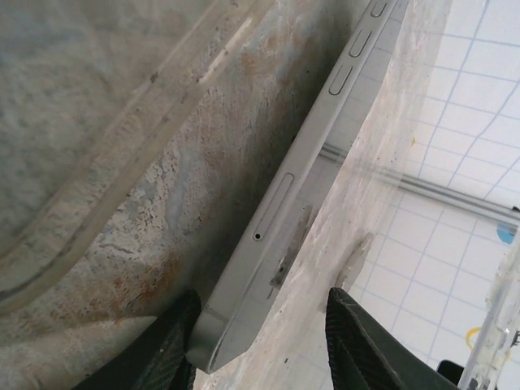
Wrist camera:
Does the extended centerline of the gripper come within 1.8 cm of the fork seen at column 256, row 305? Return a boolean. not in the image
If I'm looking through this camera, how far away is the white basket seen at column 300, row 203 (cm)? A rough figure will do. no white basket visible
